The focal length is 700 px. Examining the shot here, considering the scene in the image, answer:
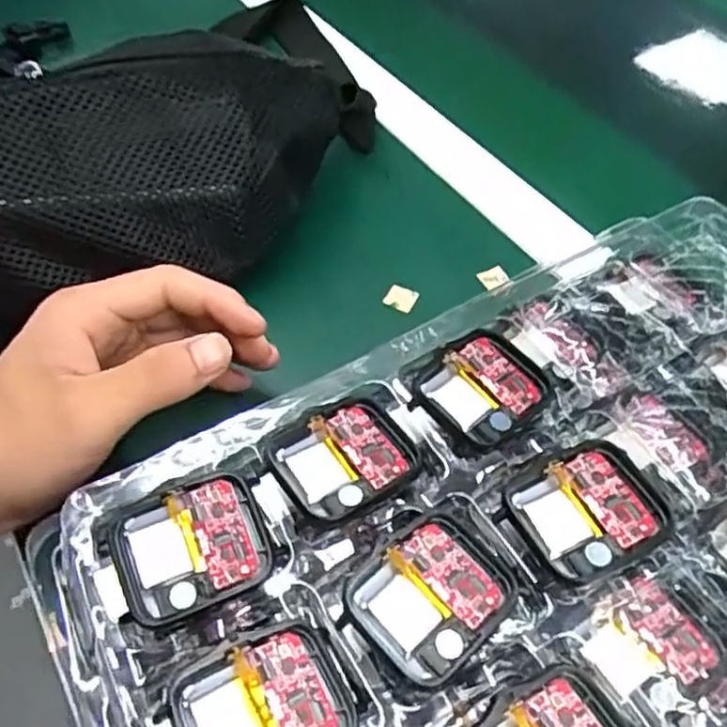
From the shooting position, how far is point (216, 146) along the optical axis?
0.346 m

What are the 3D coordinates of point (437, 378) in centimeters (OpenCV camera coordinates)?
(2.6, 0.5, 24.7)

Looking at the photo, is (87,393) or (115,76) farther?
(115,76)

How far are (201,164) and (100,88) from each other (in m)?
0.057

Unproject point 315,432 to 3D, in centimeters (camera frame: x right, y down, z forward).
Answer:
(-1.6, 2.3, 23.3)

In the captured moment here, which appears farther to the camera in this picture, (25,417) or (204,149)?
(204,149)

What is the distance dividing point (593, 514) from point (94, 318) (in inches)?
7.76

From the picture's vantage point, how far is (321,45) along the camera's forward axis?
56.0 cm

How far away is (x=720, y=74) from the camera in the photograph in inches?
67.81

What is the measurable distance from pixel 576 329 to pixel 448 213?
0.162 metres

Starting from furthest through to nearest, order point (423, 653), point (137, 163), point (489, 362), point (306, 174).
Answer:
point (306, 174)
point (137, 163)
point (489, 362)
point (423, 653)

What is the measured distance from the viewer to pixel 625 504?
0.212 meters

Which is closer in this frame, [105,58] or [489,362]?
[489,362]

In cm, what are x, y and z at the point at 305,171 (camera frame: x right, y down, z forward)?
(-3.2, -10.5, 38.5)

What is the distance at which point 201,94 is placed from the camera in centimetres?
34.9

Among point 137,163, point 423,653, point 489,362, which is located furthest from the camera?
point 137,163

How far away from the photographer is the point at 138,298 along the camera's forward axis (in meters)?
0.284

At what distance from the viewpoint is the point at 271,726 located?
18.4cm

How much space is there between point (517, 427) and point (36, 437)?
0.172 meters

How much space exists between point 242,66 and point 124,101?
6.6 cm

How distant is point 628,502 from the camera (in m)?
0.212

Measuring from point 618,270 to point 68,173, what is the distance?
0.813 feet

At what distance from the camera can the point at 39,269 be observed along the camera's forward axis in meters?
0.327
